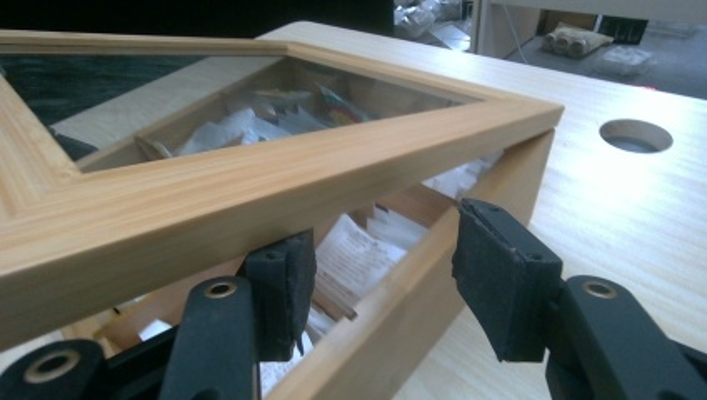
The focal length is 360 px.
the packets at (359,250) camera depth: 19.5 centimeters
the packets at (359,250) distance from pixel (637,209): 19.3 centimeters
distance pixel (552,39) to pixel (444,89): 189.7 centimeters
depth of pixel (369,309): 13.1 centimeters
